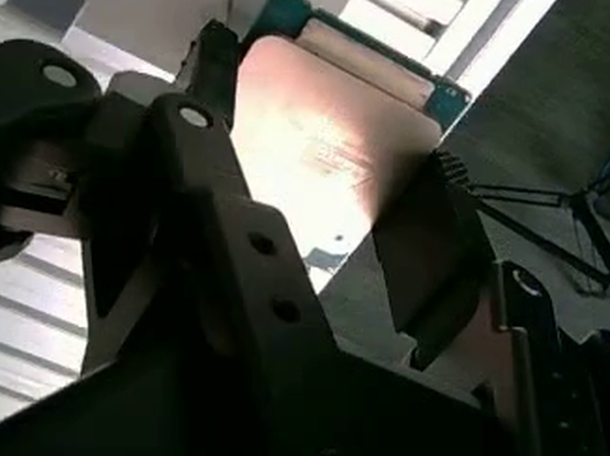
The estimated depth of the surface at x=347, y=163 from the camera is 14.9 cm.
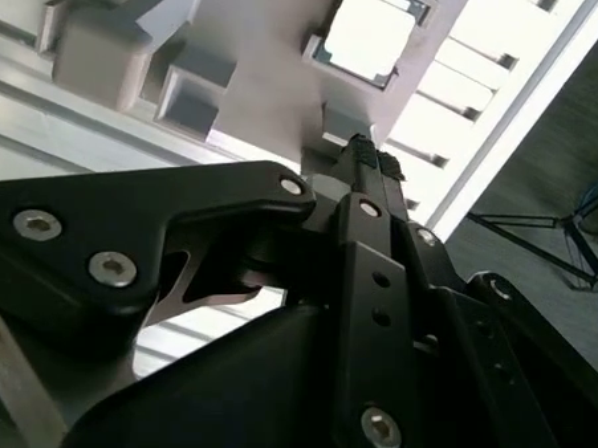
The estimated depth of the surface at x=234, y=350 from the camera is 7.4 cm.
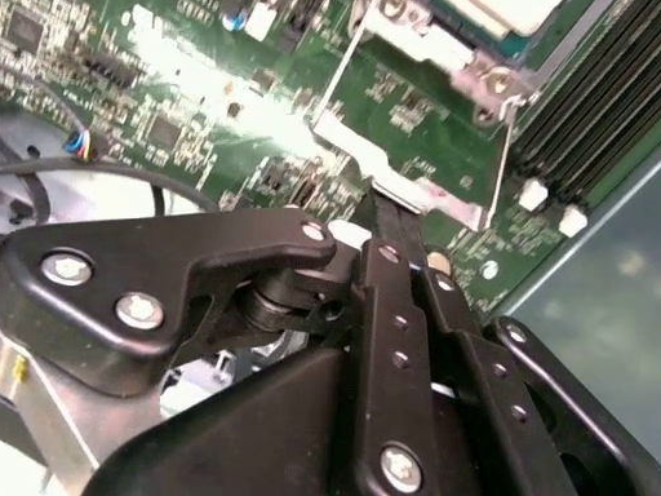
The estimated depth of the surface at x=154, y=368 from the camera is 6.9 cm.
